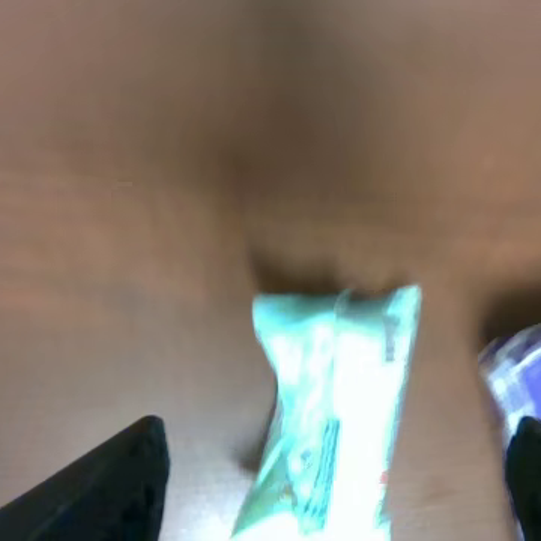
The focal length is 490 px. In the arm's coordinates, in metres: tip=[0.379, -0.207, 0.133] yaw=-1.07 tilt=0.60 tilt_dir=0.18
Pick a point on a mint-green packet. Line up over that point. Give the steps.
Mint-green packet: pixel (335, 338)
Spot straight below the gripper: (277, 378)
Offset right in the image ≈ 0.022 m
Offset up in the image ≈ 0.017 m
Image right, in the arm's axes = (cos(yaw), sin(yaw)) = (cos(-1.07), sin(-1.07)) = (0.480, -0.877)
Image up, in the arm's axes = (-sin(yaw), cos(yaw)) = (0.877, 0.480)
Move = offset right * image right + offset up * image up = 0.022 * (0.480, -0.877) + 0.017 * (0.877, 0.480) = (0.025, -0.011) m
Target = tip + move = (0.379, -0.207) + (0.025, -0.011) = (0.404, -0.218) m
Length of the move = sqrt(0.025^2 + (-0.011)^2) = 0.027 m
Lined up to begin with (within 0.02 m)? 0.027 >= 0.02, so no
